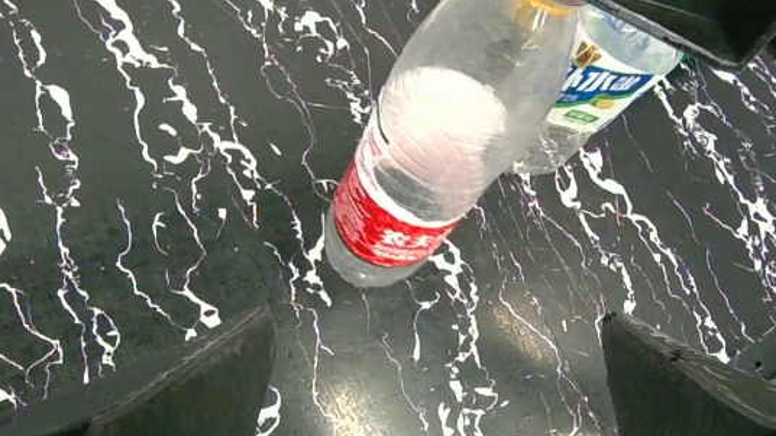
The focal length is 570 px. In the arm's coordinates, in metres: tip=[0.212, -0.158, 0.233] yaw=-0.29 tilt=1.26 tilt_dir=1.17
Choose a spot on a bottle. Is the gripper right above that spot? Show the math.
Bottle: pixel (466, 96)
Where the gripper would land: (318, 402)
Error right in the image ≈ 0.016 m
Error up in the image ≈ 0.086 m
Image right, in the arm's axes = (cos(yaw), sin(yaw)) = (cos(-0.29), sin(-0.29)) = (0.958, -0.286)
Image up, in the arm's axes = (-sin(yaw), cos(yaw)) = (0.286, 0.958)
Move = error right * image right + error up * image up = 0.016 * (0.958, -0.286) + 0.086 * (0.286, 0.958) = (0.040, 0.078) m
Target = tip + move = (0.212, -0.158) + (0.040, 0.078) = (0.252, -0.080) m
Length of the move = sqrt(0.040^2 + 0.078^2) = 0.088 m
Lined up (within 0.02 m)? 0.088 >= 0.02, so no
